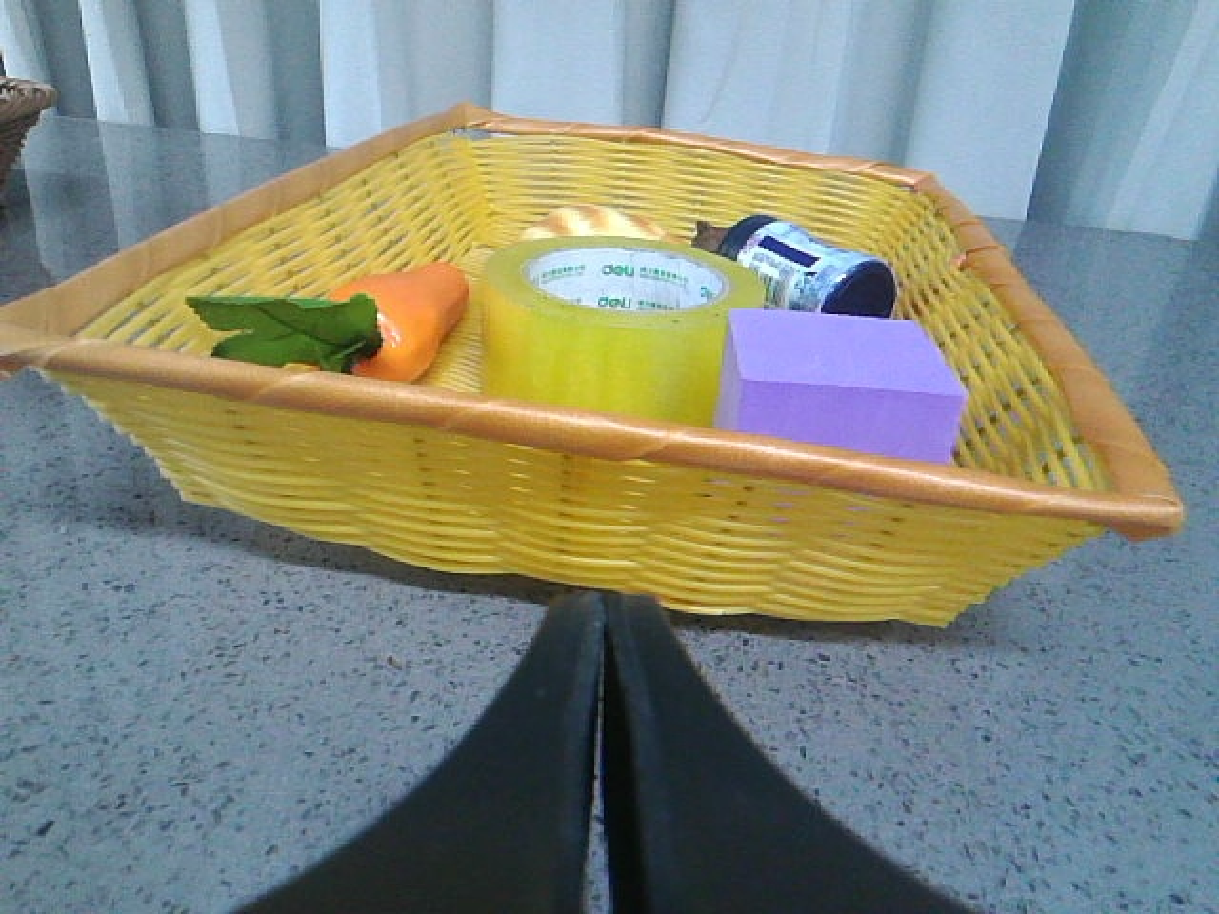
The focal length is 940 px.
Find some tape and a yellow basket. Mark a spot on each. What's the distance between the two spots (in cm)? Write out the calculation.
Tape: at (612, 324), depth ≈ 31.8 cm
Yellow basket: at (433, 475), depth ≈ 23.9 cm
Gap across the image ≈ 6.6 cm
Depth gap = 31.8 - 23.9 = 7.9 cm
Straight-line distance = √(gap across the image² + depth gap²) = √(6.6² + 7.9²) = 10.3 cm
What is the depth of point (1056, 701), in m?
0.26
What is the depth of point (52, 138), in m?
0.70
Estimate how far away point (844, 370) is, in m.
0.27
